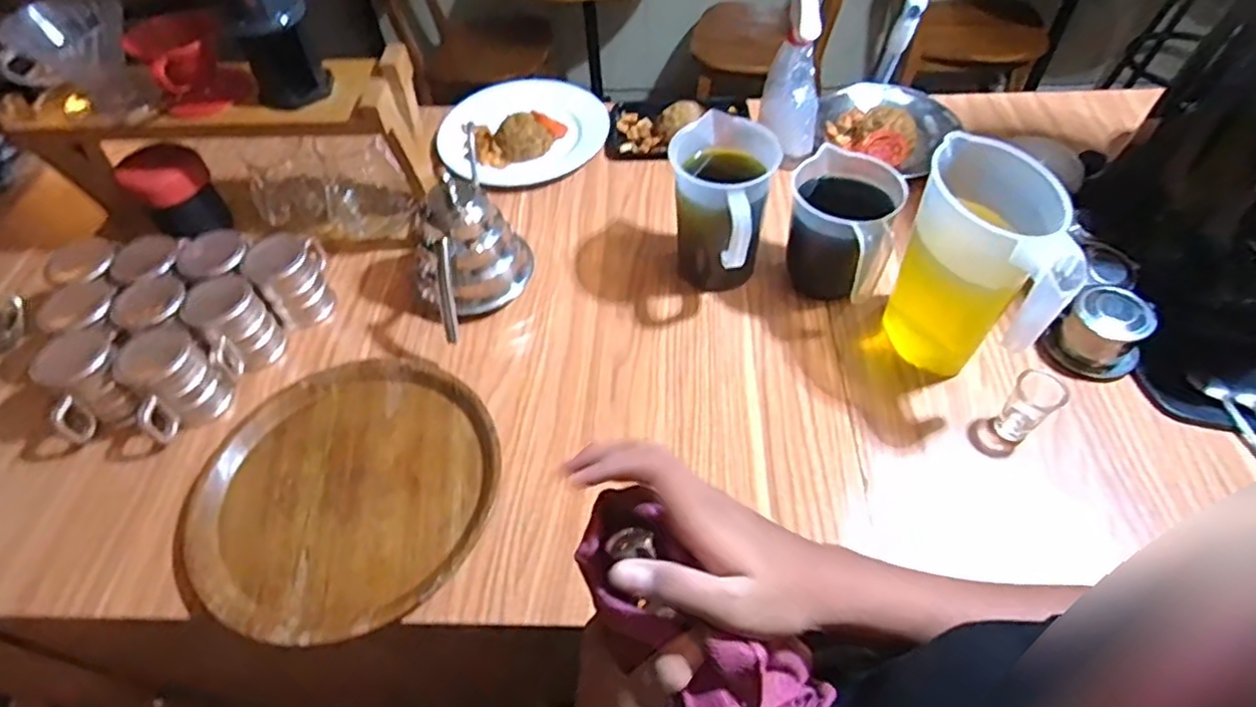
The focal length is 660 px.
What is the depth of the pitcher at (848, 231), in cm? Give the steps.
Edge pixels: (827, 142), (827, 302)
Actual span ≈ 18.1 cm
Apparent span = 302 - 142 = 160 px
Distance from the camera = focal length · actual span / apparent span = 660 · 18.1 / 160 = 74.7 cm
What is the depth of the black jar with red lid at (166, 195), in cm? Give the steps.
Edge pixels: (147, 145), (196, 237)
Actual span ≈ 12.9 cm
Apparent span = √((196 - 147)² + (237 - 145)²) = 104 px
Distance from the camera = focal length · actual span / apparent span = 660 · 12.9 / 104 = 81.9 cm
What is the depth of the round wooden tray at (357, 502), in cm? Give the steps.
Edge pixels: (184, 502), (494, 502)
Actual span ≈ 30.5 cm
Apparent span = 494 - 184 = 310 px
Distance from the camera = focal length · actual span / apparent span = 660 · 30.5 / 310 = 64.9 cm
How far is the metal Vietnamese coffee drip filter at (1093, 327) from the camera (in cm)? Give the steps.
Edge pixels: (1124, 289), (1077, 375)
Actual span ≈ 10.3 cm
Apparent span = √((1124 - 1077)² + (375 - 289)²) = 98 px
Distance from the camera = focal length · actual span / apparent span = 660 · 10.3 / 98 = 69.4 cm
